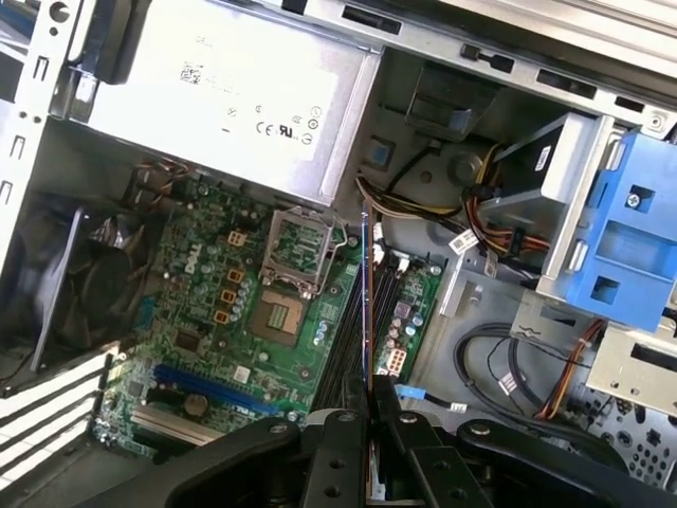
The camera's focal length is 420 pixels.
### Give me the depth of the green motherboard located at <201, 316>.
0.355 metres.

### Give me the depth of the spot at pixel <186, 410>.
0.354 metres.

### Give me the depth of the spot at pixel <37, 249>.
0.214 metres.

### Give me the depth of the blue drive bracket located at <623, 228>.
0.188 metres.

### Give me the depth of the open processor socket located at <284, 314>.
0.350 metres.

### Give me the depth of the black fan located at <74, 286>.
0.231 metres.

